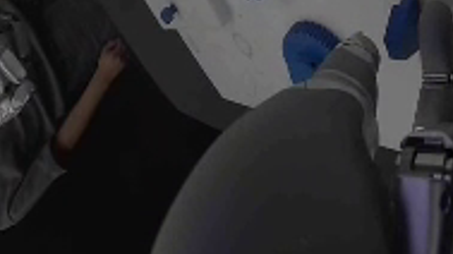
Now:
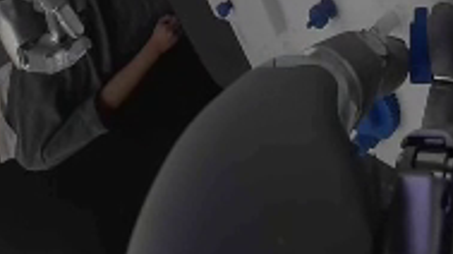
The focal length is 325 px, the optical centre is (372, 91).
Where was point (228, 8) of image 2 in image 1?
[173, 13]
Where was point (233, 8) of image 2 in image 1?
[178, 12]
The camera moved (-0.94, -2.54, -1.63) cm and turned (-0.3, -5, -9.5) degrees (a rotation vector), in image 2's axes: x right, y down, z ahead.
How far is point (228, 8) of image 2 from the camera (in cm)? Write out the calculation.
Same point in image 1: (173, 13)
Lens distortion: too large to triangulate
Estimated depth ≈ 30.2 cm
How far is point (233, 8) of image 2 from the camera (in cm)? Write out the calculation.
Same point in image 1: (178, 12)
Lens distortion: too large to triangulate
Estimated depth ≈ 30.9 cm
